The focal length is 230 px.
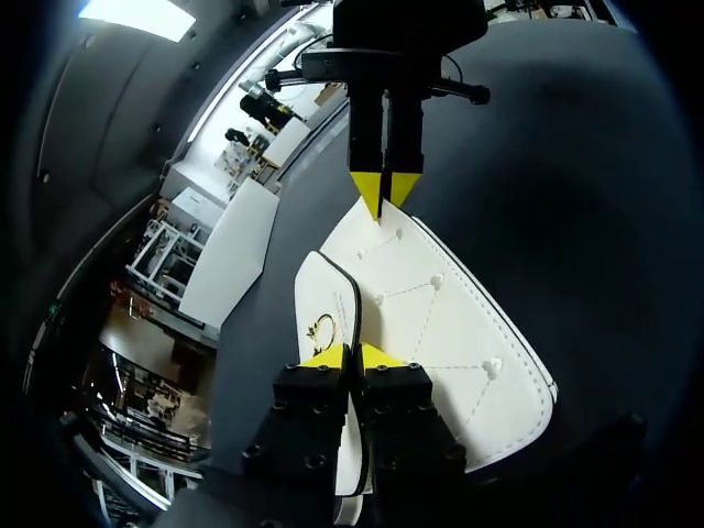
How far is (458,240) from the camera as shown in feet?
0.567

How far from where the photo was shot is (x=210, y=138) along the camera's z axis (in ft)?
13.241

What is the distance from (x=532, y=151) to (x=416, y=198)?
136mm

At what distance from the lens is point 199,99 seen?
307.3 cm

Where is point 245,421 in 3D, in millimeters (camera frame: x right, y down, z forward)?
(-162, 244, 268)

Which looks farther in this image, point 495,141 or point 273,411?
point 495,141

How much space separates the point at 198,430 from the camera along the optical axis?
2.379m

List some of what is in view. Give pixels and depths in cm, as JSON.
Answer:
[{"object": "bag", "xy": [440, 331], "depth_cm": 9.7}]

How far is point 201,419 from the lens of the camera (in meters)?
2.497

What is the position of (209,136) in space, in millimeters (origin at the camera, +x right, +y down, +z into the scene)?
(-3229, -2850, 4005)

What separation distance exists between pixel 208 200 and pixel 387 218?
5.376m

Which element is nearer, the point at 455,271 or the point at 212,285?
the point at 455,271

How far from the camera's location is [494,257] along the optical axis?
0.142 m

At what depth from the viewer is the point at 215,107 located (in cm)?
363.6

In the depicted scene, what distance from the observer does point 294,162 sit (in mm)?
1151

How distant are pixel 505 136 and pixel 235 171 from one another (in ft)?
18.420

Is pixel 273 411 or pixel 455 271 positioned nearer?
pixel 273 411

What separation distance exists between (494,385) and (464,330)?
2.8cm
